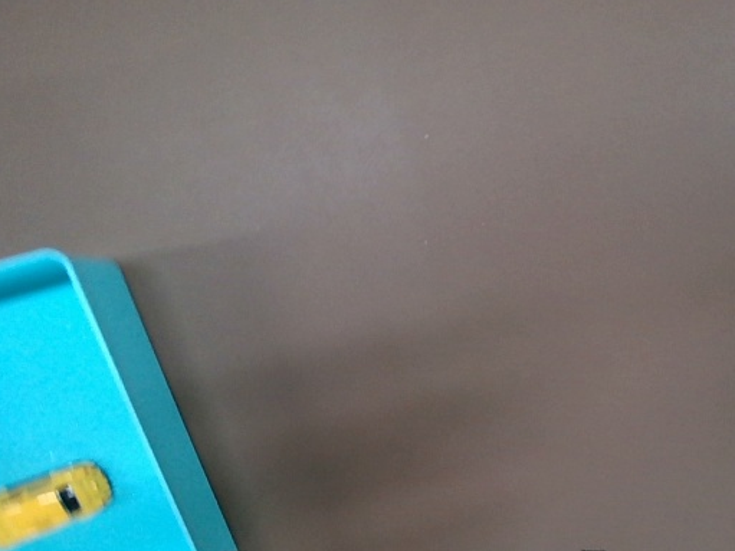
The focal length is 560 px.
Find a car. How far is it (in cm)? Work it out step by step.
Position in the image: (42, 505)
Opposite edges: (34, 479), (54, 530)
Apparent size = sqrt((54 - 34)^2 + (530 - 479)^2) = 55 px
Real size: about 4.7 cm
Distance from the camera = focal length * real size / apparent size = 560 * 4.7 / 55 = 47.9 cm
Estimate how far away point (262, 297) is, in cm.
48.8
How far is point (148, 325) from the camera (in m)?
0.474
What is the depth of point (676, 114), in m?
0.521
